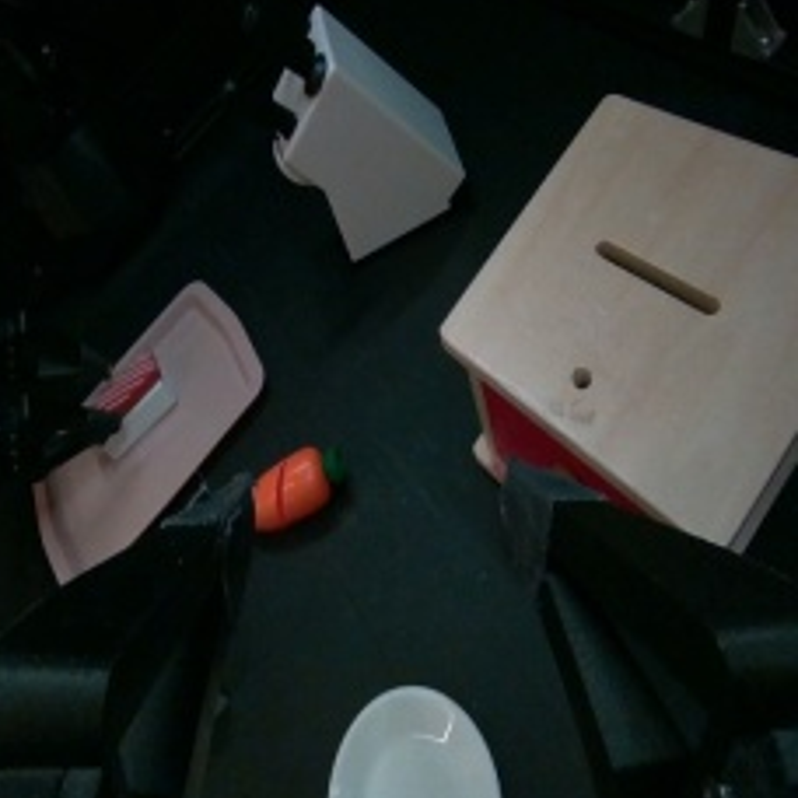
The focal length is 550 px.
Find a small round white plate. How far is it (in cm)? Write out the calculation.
Pixel: (421, 789)
Edge pixels: (330, 782), (498, 782)
Size in the image = 498 - 330 = 168 px
True size: about 9.5 cm
Distance = focal length * true size / size in the image = 550 * 9.5 / 168 = 31.1 cm
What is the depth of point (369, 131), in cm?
40.1
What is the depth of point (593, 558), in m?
0.103
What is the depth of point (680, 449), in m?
0.222
